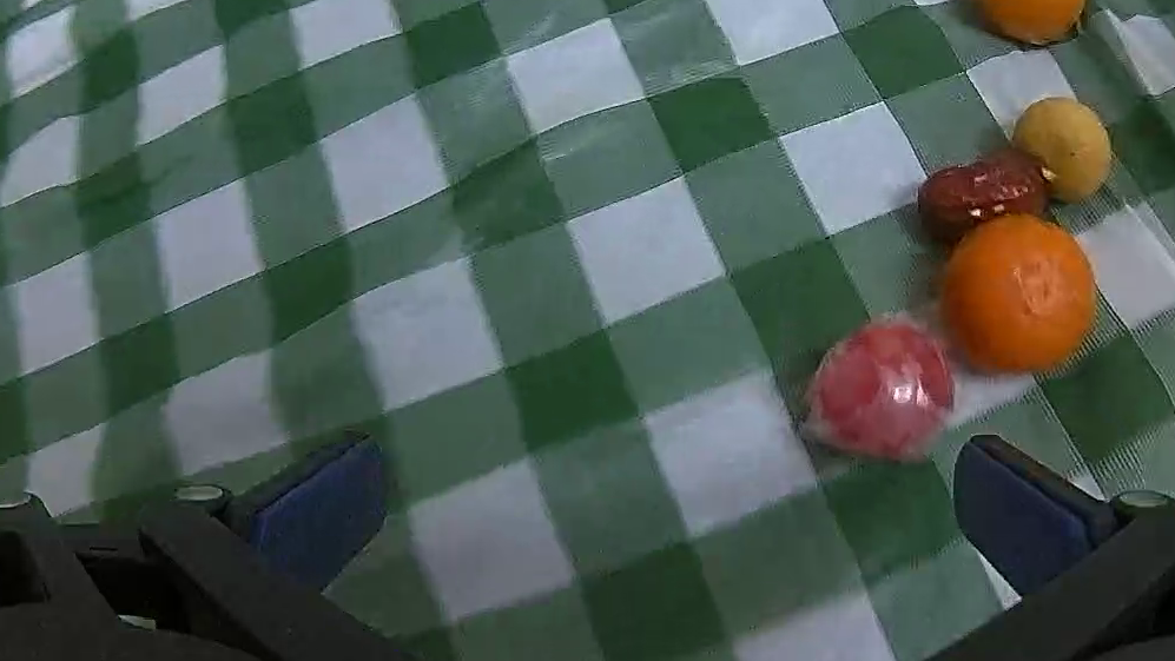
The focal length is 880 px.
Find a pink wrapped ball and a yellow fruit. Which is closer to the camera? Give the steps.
Pink wrapped ball: at (877, 404), depth ≈ 18.1 cm
Yellow fruit: at (1063, 147), depth ≈ 20.9 cm
Depths: 18.1 < 20.9
Answer: pink wrapped ball
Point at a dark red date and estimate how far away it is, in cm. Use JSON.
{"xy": [983, 198], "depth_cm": 20.5}
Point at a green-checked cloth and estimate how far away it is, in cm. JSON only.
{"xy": [492, 104], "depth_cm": 24.4}
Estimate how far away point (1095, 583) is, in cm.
7.4
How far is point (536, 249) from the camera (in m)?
0.225
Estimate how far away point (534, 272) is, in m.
0.222
